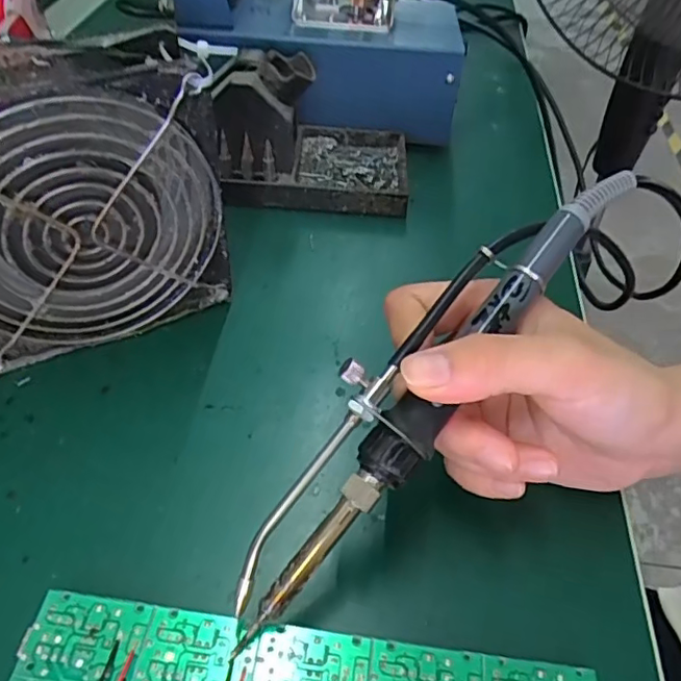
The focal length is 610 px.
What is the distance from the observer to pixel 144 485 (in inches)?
9.41

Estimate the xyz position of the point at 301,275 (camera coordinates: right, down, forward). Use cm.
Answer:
(-2.1, -3.5, 32.9)

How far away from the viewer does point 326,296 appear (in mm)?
319

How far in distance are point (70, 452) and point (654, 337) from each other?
1.445 metres

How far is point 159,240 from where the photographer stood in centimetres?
26.6

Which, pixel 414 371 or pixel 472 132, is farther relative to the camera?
pixel 472 132

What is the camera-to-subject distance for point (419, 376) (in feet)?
0.646

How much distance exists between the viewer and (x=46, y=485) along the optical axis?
0.237m

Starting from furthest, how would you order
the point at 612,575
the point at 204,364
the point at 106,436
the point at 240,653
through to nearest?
1. the point at 204,364
2. the point at 106,436
3. the point at 612,575
4. the point at 240,653

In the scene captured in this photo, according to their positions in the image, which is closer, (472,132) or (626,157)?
(472,132)

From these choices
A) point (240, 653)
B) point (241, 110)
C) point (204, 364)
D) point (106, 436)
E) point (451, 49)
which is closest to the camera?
point (240, 653)

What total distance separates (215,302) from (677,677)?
303 mm

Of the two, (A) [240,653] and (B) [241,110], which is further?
(B) [241,110]

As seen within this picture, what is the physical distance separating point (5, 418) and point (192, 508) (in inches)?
3.67

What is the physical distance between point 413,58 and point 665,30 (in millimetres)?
300

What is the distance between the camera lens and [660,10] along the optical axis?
51.2cm

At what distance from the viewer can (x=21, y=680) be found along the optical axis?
0.589 ft

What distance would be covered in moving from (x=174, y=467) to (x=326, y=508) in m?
0.063

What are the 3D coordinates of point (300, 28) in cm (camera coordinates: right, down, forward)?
(-2.5, -19.7, 38.8)

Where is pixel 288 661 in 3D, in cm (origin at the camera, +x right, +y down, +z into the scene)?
(-1.6, 9.8, 18.8)

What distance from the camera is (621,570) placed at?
226 mm

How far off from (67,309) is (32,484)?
7.5 cm

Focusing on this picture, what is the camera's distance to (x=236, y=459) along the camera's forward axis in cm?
25.2
